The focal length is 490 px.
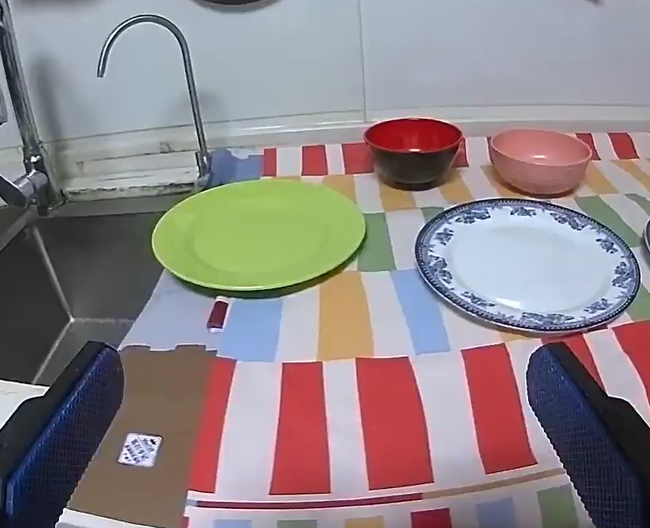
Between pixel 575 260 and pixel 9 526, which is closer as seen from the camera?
pixel 9 526

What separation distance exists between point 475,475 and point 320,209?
1.059 ft

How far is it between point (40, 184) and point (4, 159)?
0.186 m

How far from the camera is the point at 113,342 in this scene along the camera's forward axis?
25.92 inches

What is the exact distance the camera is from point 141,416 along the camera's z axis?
30.7cm

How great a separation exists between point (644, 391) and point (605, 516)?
10.43 inches

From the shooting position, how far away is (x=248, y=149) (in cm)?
65.0

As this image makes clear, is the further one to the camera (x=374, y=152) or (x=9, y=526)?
(x=374, y=152)

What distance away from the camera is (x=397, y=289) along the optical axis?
40.3 cm

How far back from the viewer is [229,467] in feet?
0.880

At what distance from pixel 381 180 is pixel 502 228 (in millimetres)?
171

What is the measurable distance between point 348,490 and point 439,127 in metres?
0.443

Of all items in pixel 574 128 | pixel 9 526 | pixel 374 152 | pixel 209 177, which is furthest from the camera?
pixel 574 128

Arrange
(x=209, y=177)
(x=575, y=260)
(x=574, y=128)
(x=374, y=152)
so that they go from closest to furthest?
1. (x=575, y=260)
2. (x=374, y=152)
3. (x=209, y=177)
4. (x=574, y=128)

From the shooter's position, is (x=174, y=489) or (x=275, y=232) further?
(x=275, y=232)

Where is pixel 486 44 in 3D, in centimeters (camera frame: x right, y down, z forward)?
(21.6, -28.6, 57.8)

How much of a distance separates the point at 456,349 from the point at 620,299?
144mm

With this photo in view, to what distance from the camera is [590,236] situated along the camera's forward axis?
42.5 cm

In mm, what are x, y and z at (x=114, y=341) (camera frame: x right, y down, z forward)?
(-303, 118, 658)

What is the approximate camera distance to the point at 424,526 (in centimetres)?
23.0

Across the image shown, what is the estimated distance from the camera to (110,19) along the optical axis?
1.840ft

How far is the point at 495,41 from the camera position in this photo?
1.887 ft

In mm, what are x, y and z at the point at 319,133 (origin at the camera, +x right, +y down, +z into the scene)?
(-8, -175, 641)
